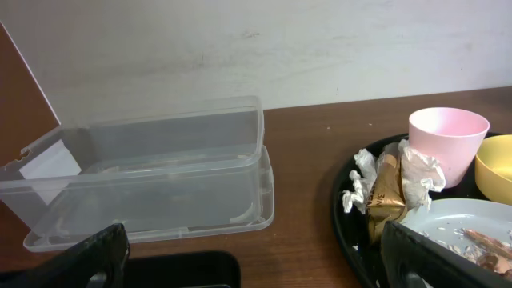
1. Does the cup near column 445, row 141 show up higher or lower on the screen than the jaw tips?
The cup near column 445, row 141 is higher in the frame.
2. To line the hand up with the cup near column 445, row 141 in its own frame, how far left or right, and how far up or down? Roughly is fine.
It's 21 cm to the right and 5 cm down in the gripper's frame.
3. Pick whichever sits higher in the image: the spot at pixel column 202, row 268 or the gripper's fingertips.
In the image, the gripper's fingertips appear higher than the spot at pixel column 202, row 268.
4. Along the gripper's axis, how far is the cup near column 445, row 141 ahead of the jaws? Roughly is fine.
The cup near column 445, row 141 is 19 cm ahead.
